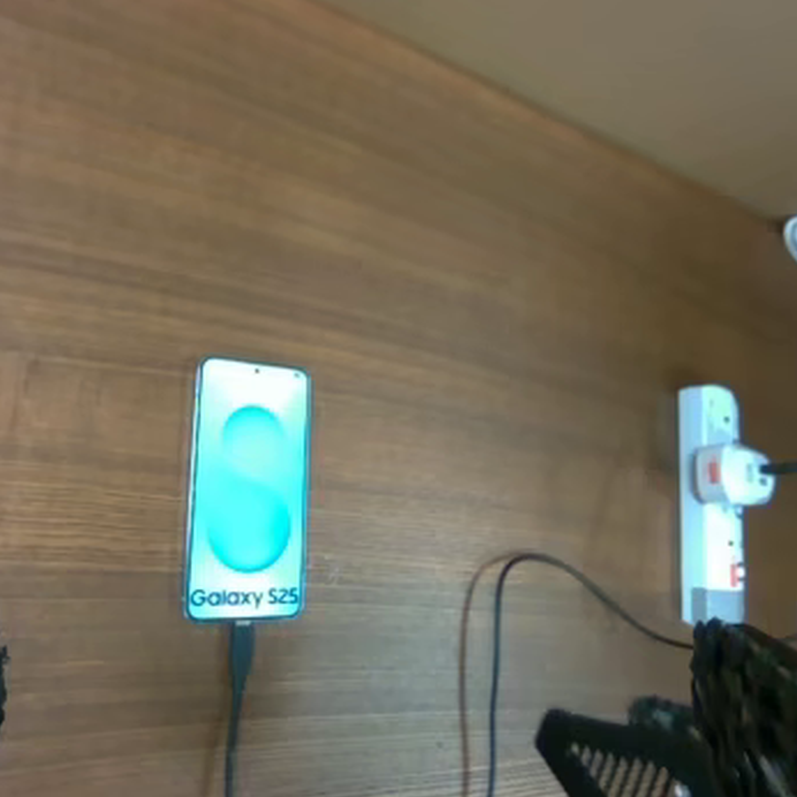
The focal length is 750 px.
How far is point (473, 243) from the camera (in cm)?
56.4
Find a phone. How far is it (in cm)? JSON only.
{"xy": [252, 411], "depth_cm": 43.5}
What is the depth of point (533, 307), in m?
0.587
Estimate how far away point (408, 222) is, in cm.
53.4
